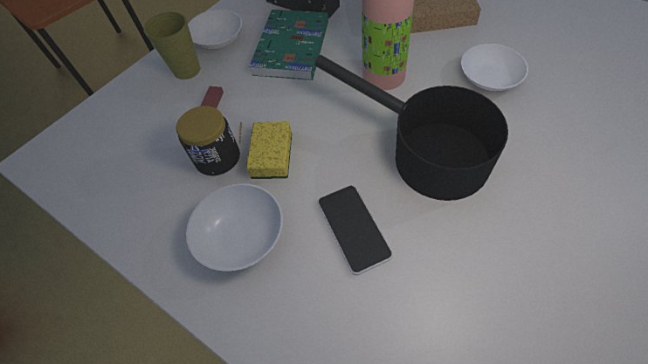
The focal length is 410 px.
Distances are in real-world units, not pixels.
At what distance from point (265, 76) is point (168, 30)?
208 mm

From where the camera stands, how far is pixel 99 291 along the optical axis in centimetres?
160.0

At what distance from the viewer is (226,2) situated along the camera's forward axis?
1.001m

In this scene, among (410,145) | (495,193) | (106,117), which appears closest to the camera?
(495,193)

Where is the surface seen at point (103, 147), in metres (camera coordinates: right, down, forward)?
(-0.407, -0.064, 0.784)

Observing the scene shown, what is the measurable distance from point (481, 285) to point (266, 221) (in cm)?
34.0

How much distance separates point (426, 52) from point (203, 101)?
18.49 inches

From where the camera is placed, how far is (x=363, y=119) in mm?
770

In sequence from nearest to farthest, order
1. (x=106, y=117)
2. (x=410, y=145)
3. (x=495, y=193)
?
(x=495, y=193)
(x=410, y=145)
(x=106, y=117)

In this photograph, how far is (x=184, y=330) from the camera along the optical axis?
1494 millimetres

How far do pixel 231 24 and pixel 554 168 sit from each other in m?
0.733

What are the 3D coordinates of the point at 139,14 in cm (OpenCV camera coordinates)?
(-111.2, -101.5, 252.6)

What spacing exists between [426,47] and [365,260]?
19.78 inches

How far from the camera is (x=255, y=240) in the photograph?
651 millimetres

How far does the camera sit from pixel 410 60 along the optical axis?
0.845 meters

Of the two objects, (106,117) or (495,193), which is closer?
(495,193)

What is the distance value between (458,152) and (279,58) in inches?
16.15

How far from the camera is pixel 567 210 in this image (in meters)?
0.634

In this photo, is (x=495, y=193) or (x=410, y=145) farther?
(x=410, y=145)

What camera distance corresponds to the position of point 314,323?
1.901 ft

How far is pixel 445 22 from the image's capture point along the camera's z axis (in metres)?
0.874

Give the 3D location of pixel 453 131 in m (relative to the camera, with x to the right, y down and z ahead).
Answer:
(0.237, -0.092, 0.732)
